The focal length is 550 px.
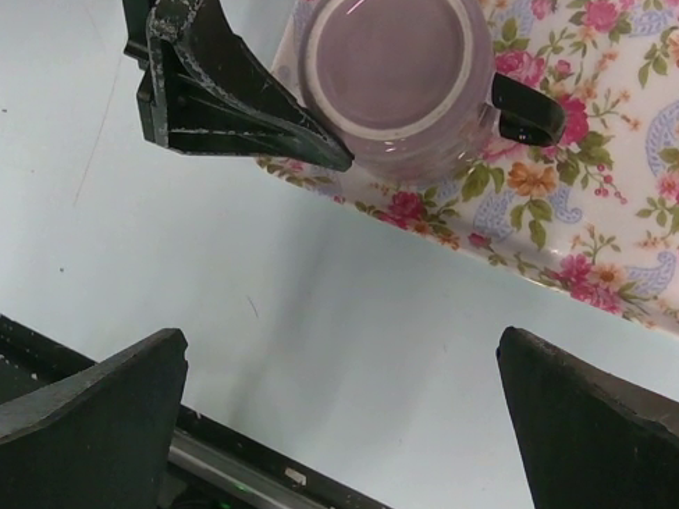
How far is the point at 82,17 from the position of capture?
370 mm

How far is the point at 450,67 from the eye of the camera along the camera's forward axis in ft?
0.728

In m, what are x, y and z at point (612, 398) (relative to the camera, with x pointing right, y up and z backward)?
(0.047, -0.025, -0.092)

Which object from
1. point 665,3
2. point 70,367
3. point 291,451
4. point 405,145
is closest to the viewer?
point 405,145

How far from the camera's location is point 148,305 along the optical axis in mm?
357

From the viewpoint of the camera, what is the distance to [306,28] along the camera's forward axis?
23.9 cm

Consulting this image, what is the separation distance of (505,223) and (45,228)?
0.306 metres

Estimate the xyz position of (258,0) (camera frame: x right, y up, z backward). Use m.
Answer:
(-0.049, 0.154, -0.337)

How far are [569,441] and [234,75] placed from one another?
144 mm

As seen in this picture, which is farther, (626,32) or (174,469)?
(174,469)

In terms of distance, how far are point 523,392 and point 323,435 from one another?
0.713 ft

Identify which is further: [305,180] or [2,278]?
[2,278]

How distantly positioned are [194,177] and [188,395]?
0.140 metres

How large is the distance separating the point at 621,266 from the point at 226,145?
207mm

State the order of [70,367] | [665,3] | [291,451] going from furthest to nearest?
1. [70,367]
2. [291,451]
3. [665,3]

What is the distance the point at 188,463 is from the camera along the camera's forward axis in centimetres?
34.8

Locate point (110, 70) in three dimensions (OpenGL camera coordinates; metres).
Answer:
(-0.151, 0.121, -0.365)

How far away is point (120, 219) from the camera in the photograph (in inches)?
14.26

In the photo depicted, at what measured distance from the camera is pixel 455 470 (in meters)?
0.304

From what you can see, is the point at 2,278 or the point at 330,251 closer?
the point at 330,251

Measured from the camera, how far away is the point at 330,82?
23.5 cm

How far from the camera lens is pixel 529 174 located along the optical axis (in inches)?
11.52

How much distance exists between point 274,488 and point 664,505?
0.975 feet
